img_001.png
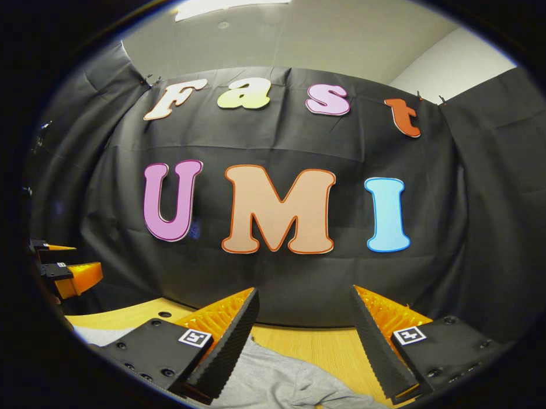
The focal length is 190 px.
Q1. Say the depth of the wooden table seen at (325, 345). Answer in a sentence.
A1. The wooden table seen at (325, 345) lies at roughly 40.0 cm from the camera.

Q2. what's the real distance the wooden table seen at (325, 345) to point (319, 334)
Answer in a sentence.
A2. The distance of the wooden table seen at (325, 345) from point (319, 334) is about 8.0 cm.

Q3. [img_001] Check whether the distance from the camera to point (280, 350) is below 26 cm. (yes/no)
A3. no

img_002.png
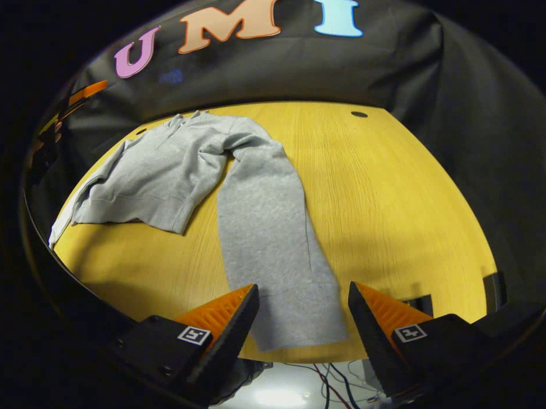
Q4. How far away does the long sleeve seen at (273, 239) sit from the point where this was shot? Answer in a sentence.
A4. The long sleeve seen at (273, 239) lies at roughly 21.6 cm from the camera.

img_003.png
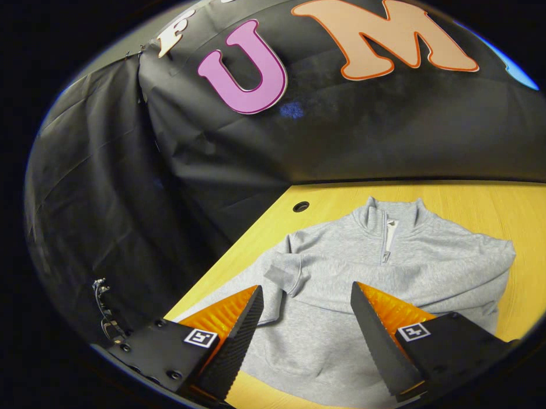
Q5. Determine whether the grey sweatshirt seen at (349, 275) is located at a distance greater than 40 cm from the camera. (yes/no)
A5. no

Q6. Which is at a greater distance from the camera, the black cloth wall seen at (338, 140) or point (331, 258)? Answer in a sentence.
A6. Of the black cloth wall seen at (338, 140) and point (331, 258), the more distant from the viewpoint is the black cloth wall seen at (338, 140).

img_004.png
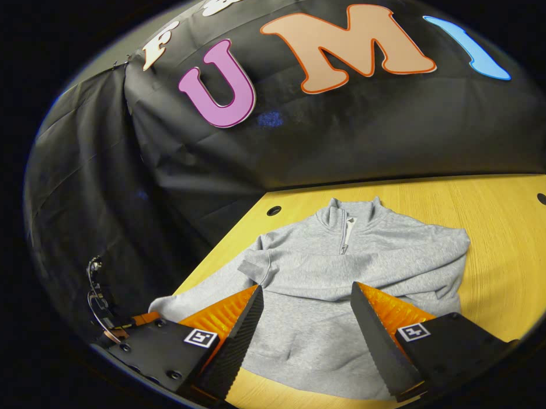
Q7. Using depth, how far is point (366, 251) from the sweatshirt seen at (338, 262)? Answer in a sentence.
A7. As the crow flies, point (366, 251) to the sweatshirt seen at (338, 262) is 8.0 cm.

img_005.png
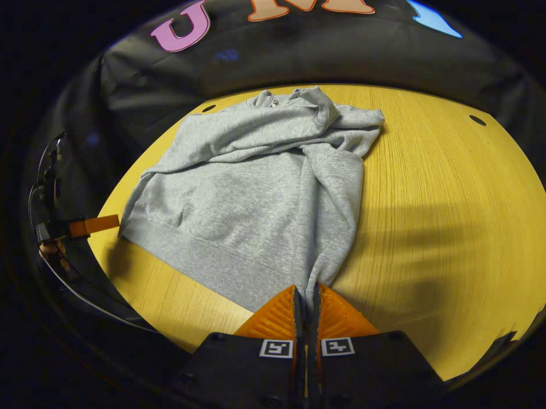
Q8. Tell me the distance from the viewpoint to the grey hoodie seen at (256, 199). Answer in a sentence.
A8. The camera is separated from the grey hoodie seen at (256, 199) by 23.3 cm.

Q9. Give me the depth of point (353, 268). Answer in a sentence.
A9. The distance from the camera to point (353, 268) is 15.8 cm.

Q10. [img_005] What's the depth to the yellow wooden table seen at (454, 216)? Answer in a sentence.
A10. The depth of the yellow wooden table seen at (454, 216) is 14.5 cm.

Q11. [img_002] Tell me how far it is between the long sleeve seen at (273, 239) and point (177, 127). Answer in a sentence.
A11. Going straight from the long sleeve seen at (273, 239) to point (177, 127) covers 55.8 cm.

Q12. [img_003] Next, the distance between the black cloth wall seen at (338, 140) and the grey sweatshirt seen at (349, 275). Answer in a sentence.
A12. The black cloth wall seen at (338, 140) and the grey sweatshirt seen at (349, 275) sit about 38.4 cm from each other.

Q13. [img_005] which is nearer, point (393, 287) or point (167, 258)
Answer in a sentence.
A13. Comparing point (393, 287) with point (167, 258), the nearer to the camera is point (393, 287).

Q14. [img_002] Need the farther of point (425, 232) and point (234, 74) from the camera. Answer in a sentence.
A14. Ranking point (425, 232) and point (234, 74) by depth, the farther comes out as point (234, 74).

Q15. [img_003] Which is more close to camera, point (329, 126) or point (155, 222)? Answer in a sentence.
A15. Between point (329, 126) and point (155, 222), the lens is nearest to point (329, 126).

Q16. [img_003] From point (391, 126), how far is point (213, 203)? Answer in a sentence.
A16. Measured point to point, point (391, 126) and point (213, 203) are 74.6 cm apart.

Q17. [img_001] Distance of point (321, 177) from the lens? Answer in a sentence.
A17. In camera coordinates, point (321, 177) has a depth of 63.1 cm.

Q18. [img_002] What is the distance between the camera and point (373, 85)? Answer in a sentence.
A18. In camera coordinates, point (373, 85) has a depth of 50.2 cm.

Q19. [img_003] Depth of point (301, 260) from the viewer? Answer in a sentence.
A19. Seen from the camera, point (301, 260) lies at a depth of 34.2 cm.

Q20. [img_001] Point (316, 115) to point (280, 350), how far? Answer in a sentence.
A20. The estimated distance from point (280, 350) to point (316, 115) is 95.7 cm.

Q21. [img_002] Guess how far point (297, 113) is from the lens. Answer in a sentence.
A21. The distance from the camera to point (297, 113) is 50.7 cm.

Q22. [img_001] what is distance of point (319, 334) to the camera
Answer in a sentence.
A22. Point (319, 334) is at a depth of 47.8 cm.

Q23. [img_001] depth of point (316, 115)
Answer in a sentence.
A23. Point (316, 115) has a depth from the camera of 68.8 cm.

